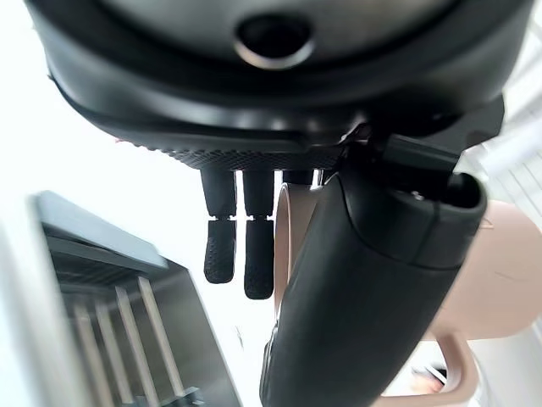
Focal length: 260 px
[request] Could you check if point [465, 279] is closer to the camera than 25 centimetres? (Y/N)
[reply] Y
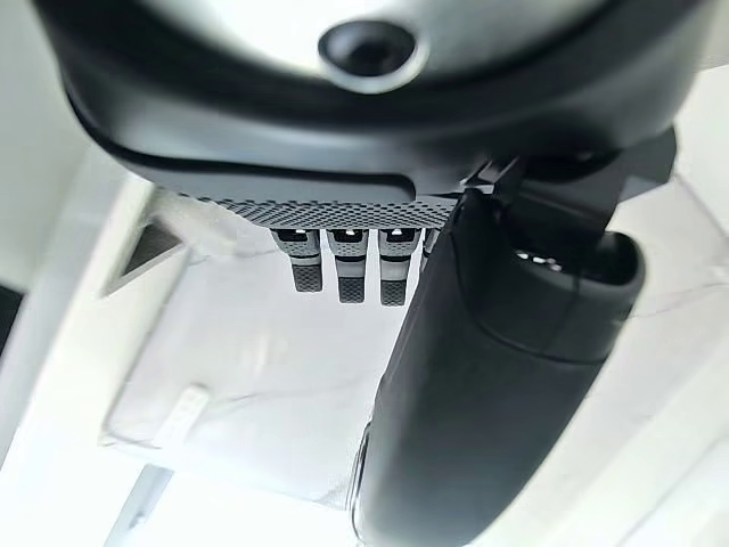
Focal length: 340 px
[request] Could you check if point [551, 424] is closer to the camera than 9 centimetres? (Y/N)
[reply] Y
